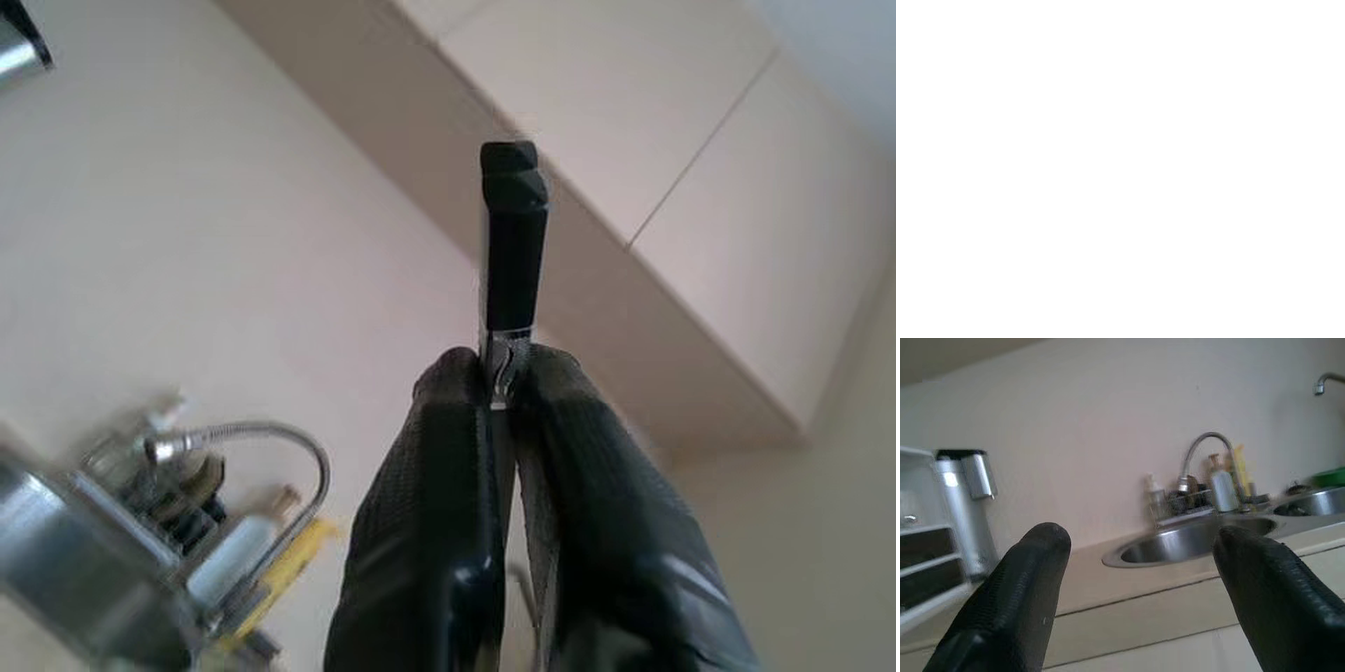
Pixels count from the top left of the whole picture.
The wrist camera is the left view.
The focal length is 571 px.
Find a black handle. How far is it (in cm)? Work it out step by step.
Position in the image: (512, 237)
Opposite edges: (513, 142), (519, 337)
Apparent span = sqrt((519 - 513)^2 + (337 - 142)^2) = 195 px
Real span ≈ 2.8 cm
Depth = focal length * real span / apparent span = 571 * 2.8 / 195 = 8.2 cm
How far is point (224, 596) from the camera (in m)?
0.731
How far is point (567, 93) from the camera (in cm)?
86.6
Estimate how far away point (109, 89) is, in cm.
93.1
